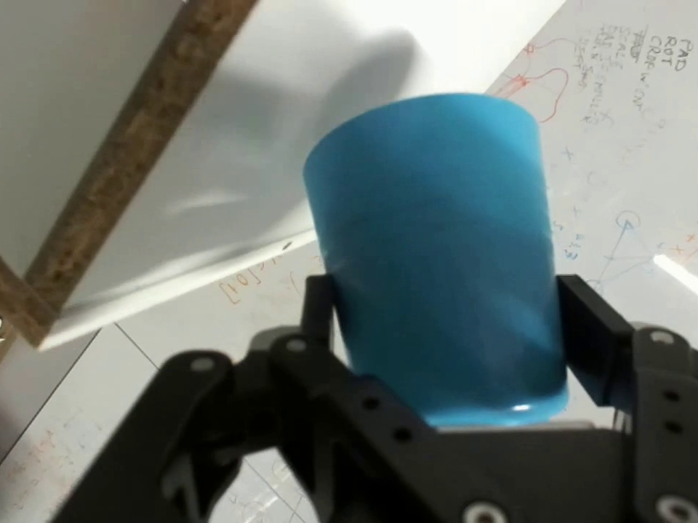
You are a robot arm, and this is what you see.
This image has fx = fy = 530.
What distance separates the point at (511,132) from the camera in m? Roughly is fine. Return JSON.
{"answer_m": 0.14}
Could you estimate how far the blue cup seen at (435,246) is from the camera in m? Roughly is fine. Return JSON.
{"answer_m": 0.13}
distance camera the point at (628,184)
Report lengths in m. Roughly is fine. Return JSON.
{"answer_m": 1.05}
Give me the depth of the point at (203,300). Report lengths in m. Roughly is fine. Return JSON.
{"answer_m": 1.44}
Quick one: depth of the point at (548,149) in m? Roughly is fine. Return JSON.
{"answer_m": 1.09}
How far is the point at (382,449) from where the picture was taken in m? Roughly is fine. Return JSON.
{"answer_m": 0.08}
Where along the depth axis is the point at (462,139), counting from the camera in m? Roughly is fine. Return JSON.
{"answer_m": 0.14}
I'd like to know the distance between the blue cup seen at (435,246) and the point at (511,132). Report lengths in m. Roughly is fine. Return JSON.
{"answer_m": 0.04}
